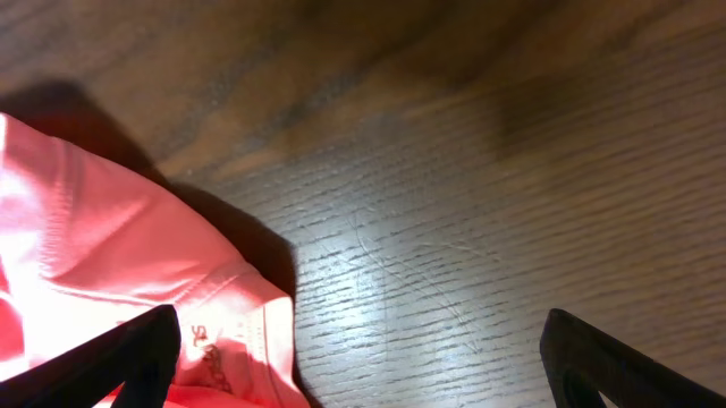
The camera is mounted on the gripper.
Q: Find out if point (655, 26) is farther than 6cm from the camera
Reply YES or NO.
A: YES
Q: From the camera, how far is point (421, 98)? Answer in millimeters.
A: 127mm
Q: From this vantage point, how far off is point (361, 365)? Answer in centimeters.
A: 16.5cm
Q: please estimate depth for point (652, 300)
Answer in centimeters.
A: 14.0cm
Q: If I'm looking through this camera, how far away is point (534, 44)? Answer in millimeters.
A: 118mm
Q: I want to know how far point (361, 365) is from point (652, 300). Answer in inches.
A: 4.7in
